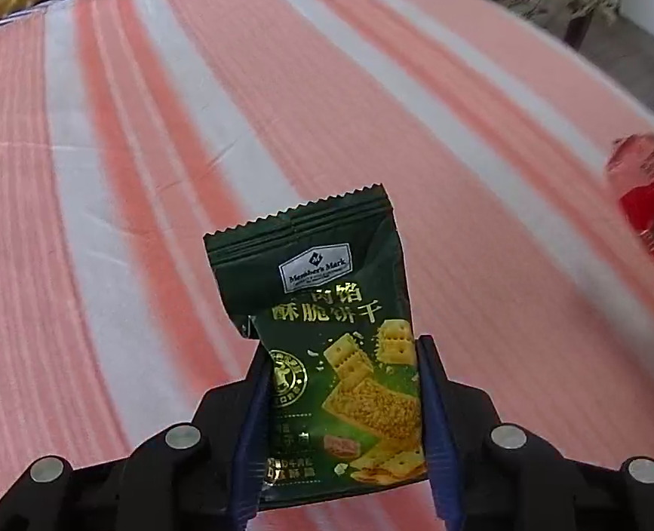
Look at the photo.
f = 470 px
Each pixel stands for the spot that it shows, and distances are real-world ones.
### Between the spot at (597, 186) and the spot at (630, 73), what's the distance?
They're about 159.1 cm apart.

### I need to know if the spot at (632, 212) is closer than 20 cm to the camera. Return a boolean.
True

### Of the spot at (630, 73) and the spot at (360, 112), which one is farther from the camera?
The spot at (630, 73), by depth.

